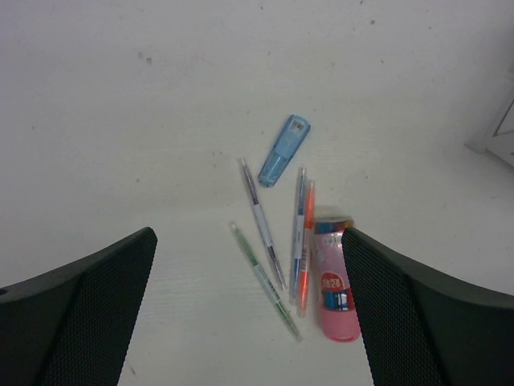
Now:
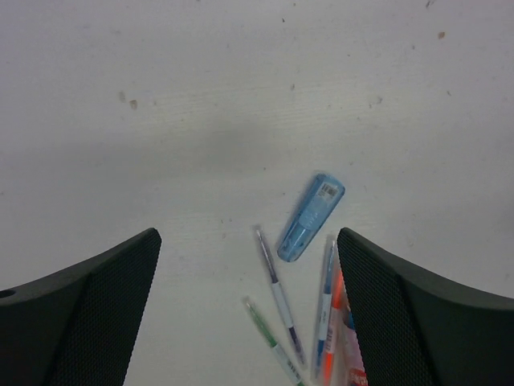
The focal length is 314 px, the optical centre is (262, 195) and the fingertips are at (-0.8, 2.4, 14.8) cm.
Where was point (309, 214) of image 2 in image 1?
[283, 144]
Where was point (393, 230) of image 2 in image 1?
[351, 163]
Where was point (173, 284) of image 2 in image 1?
[170, 208]
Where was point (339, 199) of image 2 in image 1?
[306, 133]
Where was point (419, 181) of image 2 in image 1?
[367, 125]
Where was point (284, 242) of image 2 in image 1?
[264, 168]
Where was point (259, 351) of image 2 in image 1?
[243, 272]
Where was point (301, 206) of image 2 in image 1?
[277, 139]
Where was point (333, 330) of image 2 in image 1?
[307, 249]
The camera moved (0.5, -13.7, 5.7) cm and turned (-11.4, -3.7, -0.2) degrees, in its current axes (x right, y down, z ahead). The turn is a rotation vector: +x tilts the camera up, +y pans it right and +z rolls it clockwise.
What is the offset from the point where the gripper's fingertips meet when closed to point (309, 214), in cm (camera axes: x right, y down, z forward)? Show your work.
In image 1: (283, 144)
Lens distortion: small
Corrected for the turn = (283, 144) rotated by (11.4, 3.7, 0.2) degrees = (306, 76)
Shift in y = 76 - 214 = -138 px
Pixels from centre = 76 - 195 = -119 px
Depth = (focal length · move down - pixels from centre · move ahead) / shift = (314 · (-13.7) - (-119) · 5.7) / (-138) = (-4301.8 - (-678.3)) / (-138) = -3623.5 / (-138) = 26.3 cm
Right of the camera = (x - centre x) · depth / focal length = (309 - 262) · 26.3 / 314 = 3.9 cm
Down from the camera = (y - centre y) · depth / focal length = (214 - 195) · 26.3 / 314 = 1.6 cm
Offset = (right, down, depth) - fingertips = (3.9, 1.6, 26.3) - (-0.8, 2.4, 14.8) = (4.7, -0.8, 11.5) cm
Between the fingers? no
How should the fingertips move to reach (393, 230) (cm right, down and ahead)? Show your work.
In image 1: (351, 163)
Lens distortion: small
Corrected for the turn = (351, 163) rotated by (11.4, 3.7, 0.2) degrees = (378, 97)
Shift in y = 97 - 230 = -133 px
Pixels from centre = 97 - 195 = -98 px
Depth = (focal length · move down - pixels from centre · move ahead) / shift = (314 · (-13.7) - (-98) · 5.7) / (-133) = (-4301.8 - (-558.6)) / (-133) = -3743.2 / (-133) = 28.1 cm
Right of the camera = (x - centre x) · depth / focal length = (393 - 262) · 28.1 / 314 = 11.7 cm
Down from the camera = (y - centre y) · depth / focal length = (230 - 195) · 28.1 / 314 = 3.1 cm
Offset = (right, down, depth) - fingertips = (11.7, 3.1, 28.1) - (-0.8, 2.4, 14.8) = (12.5, 0.7, 13.3) cm
Between the fingers? no
